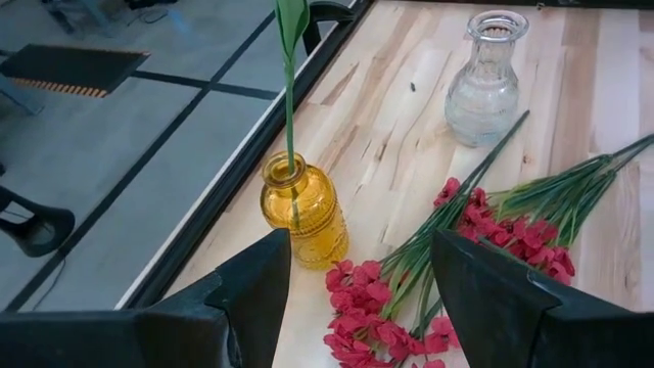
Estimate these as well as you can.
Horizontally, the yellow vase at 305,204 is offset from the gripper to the left.
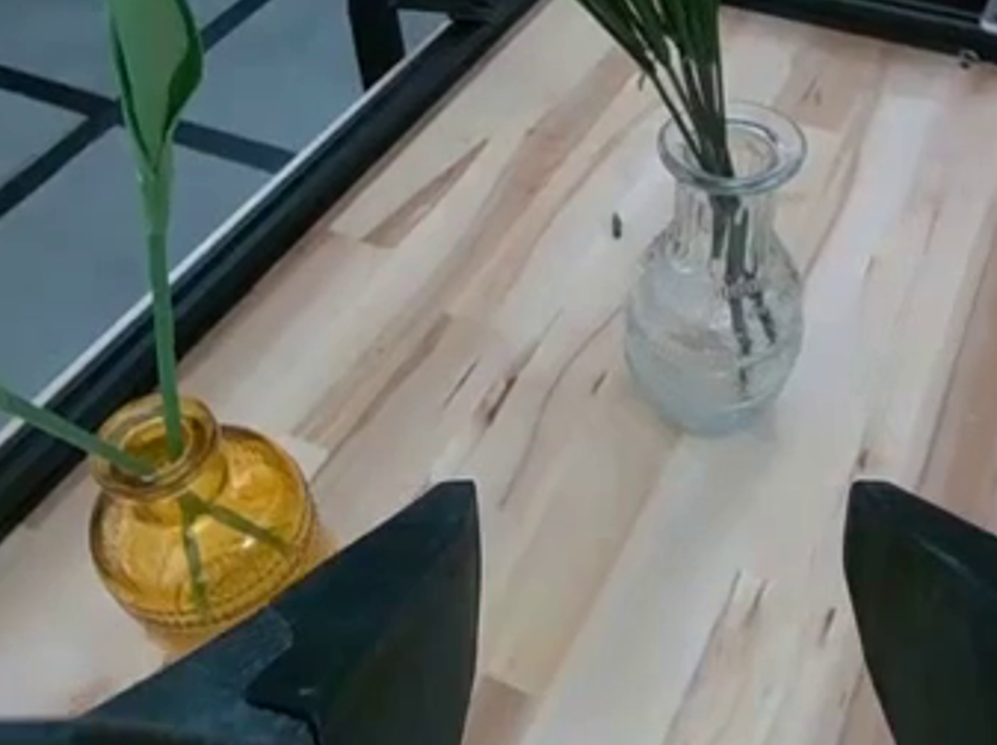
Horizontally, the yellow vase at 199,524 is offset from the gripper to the left.
